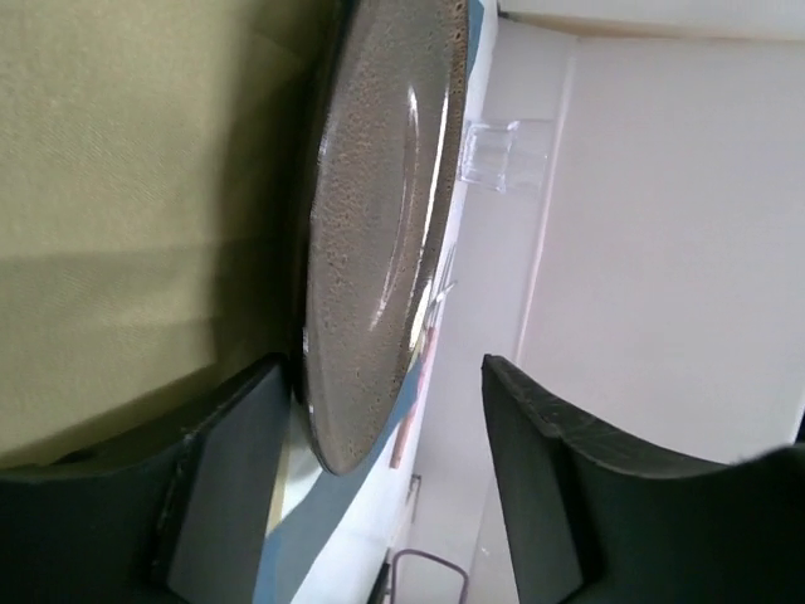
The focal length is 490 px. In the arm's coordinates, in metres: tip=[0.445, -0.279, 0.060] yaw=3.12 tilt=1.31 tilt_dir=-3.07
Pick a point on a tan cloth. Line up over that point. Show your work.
Tan cloth: pixel (152, 118)
Where the gripper would land: (270, 339)
Error right in the image ≈ -0.018 m
Error up in the image ≈ 0.081 m
Image right, in the arm's axes = (cos(yaw), sin(yaw)) = (cos(3.12), sin(3.12)) = (-1.000, 0.022)
Image up, in the arm's axes = (-sin(yaw), cos(yaw)) = (-0.022, -1.000)
Move = error right × image right + error up × image up = -0.018 × (-1.000, 0.022) + 0.081 × (-0.022, -1.000) = (0.016, -0.081) m
Target = tip + move = (0.445, -0.279) + (0.016, -0.081) = (0.461, -0.360) m
Distance to move = √(0.016² + (-0.081)²) = 0.083 m
Lined up to begin with (within 0.02 m)? 0.083 ≥ 0.02, so no
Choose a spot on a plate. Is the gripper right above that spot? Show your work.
Plate: pixel (393, 116)
Where the gripper would land: (270, 339)
Error right in the image ≈ 0.117 m
Error up in the image ≈ 0.022 m
Image right, in the arm's axes = (cos(yaw), sin(yaw)) = (cos(3.12), sin(3.12)) = (-1.000, 0.022)
Image up, in the arm's axes = (-sin(yaw), cos(yaw)) = (-0.022, -1.000)
Move = error right × image right + error up × image up = 0.117 × (-1.000, 0.022) + 0.022 × (-0.022, -1.000) = (-0.117, -0.019) m
Target = tip + move = (0.445, -0.279) + (-0.117, -0.019) = (0.328, -0.298) m
Distance to move = √((-0.117)² + (-0.019)²) = 0.119 m
Lined up (within 0.02 m)? 0.119 ≥ 0.02, so no
